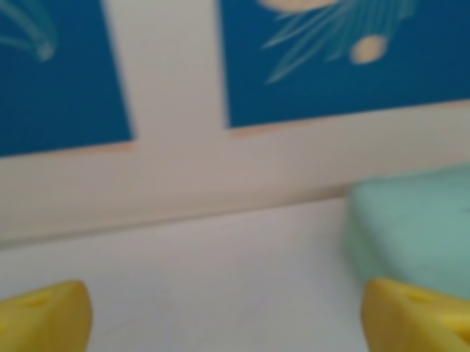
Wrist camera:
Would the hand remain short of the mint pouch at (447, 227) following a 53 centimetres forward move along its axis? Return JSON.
{"value": false}
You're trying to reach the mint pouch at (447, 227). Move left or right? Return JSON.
{"value": "right"}
